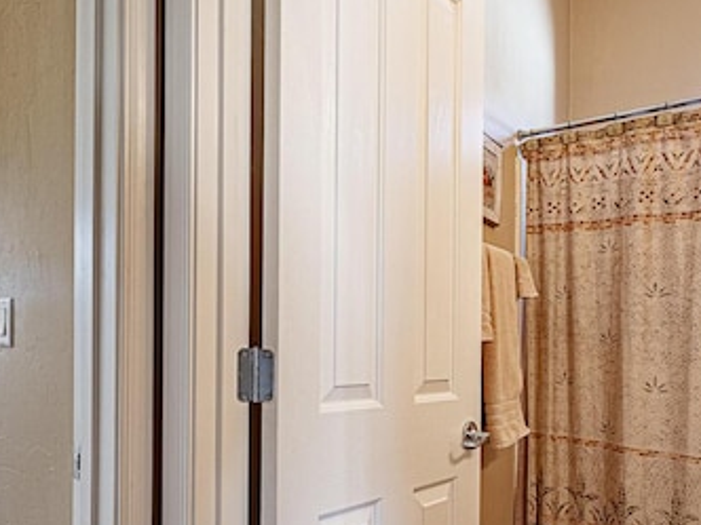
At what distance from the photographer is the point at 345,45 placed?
3.77 feet

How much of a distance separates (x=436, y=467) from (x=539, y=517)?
1191 mm

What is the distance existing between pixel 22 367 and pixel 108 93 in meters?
0.60

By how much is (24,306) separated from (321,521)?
721 millimetres

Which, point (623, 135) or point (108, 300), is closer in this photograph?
point (108, 300)

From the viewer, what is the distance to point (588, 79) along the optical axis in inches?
128

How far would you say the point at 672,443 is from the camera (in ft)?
6.96

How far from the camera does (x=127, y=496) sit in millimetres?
831

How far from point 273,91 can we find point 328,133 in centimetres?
14

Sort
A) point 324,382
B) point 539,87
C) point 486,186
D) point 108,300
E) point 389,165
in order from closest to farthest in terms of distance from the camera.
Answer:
point 108,300, point 324,382, point 389,165, point 486,186, point 539,87

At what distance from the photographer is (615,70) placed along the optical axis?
3198 mm

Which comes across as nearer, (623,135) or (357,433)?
(357,433)

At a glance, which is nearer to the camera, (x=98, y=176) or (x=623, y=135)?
(x=98, y=176)

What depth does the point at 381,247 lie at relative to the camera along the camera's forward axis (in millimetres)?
1194

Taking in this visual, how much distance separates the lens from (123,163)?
0.88m

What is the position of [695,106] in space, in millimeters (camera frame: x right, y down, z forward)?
(1037, -467, 2212)

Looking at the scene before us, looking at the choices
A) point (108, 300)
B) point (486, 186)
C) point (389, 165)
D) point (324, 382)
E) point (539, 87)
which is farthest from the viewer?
point (539, 87)

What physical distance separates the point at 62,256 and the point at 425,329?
75cm

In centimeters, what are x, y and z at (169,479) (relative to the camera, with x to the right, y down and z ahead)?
(-28, 33, 86)

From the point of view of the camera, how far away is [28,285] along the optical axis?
43.7 inches

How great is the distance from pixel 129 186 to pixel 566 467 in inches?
76.7

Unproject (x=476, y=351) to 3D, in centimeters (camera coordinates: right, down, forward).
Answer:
(28, 22, 151)

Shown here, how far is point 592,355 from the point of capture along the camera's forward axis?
7.46 feet
